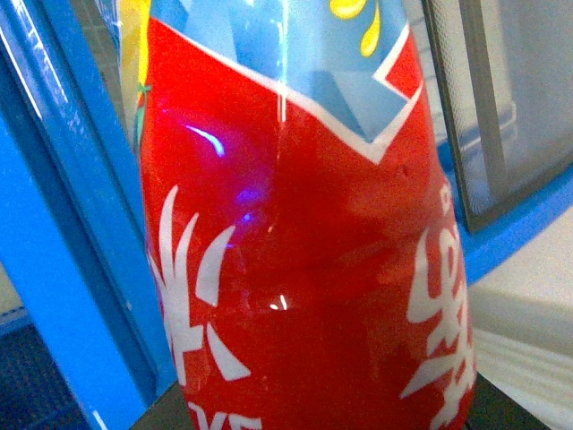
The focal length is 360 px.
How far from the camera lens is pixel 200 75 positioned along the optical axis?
0.196 feet

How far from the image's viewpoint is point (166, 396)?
2.51 inches
